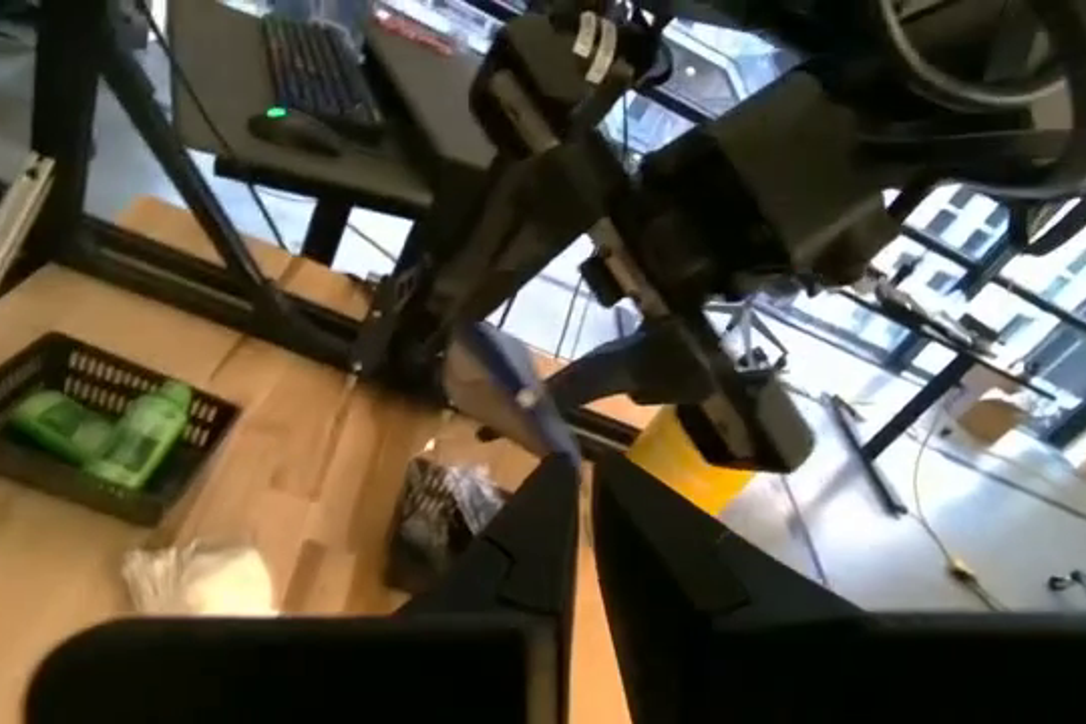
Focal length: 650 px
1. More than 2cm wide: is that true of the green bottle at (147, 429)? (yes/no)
Yes
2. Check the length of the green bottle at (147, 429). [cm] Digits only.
8.8
